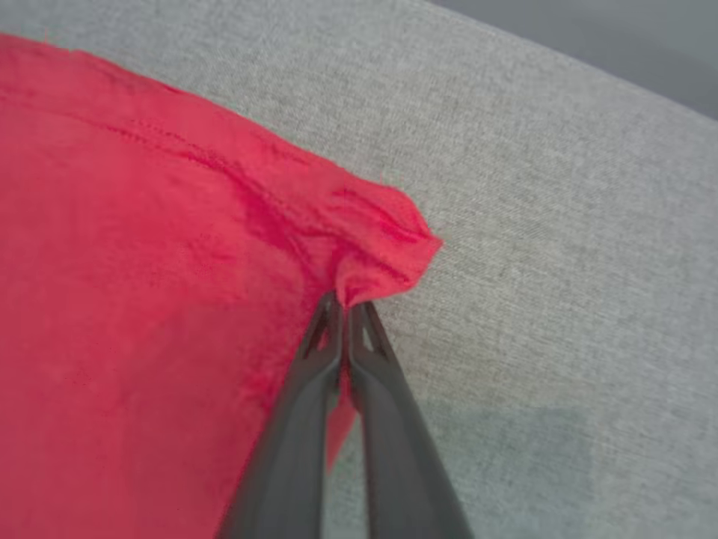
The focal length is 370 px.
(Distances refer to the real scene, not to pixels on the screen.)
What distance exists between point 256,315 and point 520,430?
0.295 feet

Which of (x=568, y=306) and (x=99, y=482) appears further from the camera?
(x=568, y=306)

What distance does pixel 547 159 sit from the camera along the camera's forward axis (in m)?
0.136

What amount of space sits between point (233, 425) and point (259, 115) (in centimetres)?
10.4

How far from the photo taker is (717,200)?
138 mm

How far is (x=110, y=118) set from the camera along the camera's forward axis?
116 mm

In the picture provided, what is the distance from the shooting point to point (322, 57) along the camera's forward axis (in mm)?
135

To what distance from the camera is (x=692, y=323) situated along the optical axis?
5.07 inches

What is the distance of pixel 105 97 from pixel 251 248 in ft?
0.244

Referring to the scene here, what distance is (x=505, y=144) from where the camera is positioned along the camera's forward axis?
13.5 centimetres

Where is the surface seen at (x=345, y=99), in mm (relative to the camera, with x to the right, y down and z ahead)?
(-5, -62, 133)

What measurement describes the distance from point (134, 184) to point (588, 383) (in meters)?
0.161

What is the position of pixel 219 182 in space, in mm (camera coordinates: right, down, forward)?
(-45, -28, 117)

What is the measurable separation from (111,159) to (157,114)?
0.021 meters

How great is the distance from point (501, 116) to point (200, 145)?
0.107m

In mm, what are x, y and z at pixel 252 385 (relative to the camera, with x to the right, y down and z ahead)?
(-32, 35, 110)

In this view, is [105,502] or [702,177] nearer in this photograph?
[105,502]

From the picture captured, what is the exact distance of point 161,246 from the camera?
0.113 meters

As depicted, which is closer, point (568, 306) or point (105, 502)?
point (105, 502)

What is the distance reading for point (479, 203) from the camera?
0.131 meters

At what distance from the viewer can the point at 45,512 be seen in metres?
0.096
